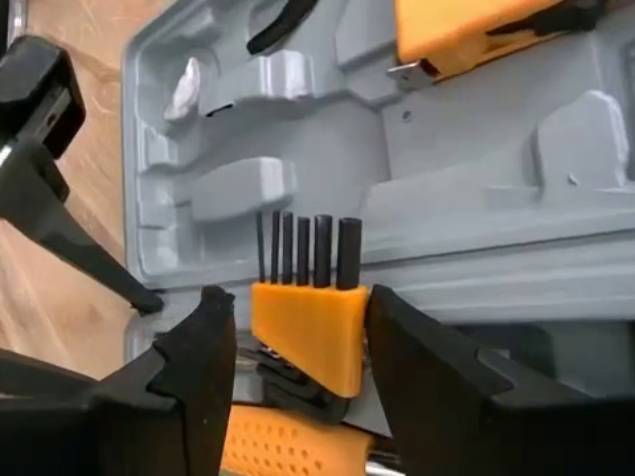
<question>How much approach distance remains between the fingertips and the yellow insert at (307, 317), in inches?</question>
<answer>0.3</answer>
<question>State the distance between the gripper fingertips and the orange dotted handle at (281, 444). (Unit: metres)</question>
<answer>0.051</answer>
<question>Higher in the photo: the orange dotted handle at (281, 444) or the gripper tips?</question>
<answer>the gripper tips</answer>
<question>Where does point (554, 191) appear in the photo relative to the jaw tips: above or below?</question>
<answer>above</answer>
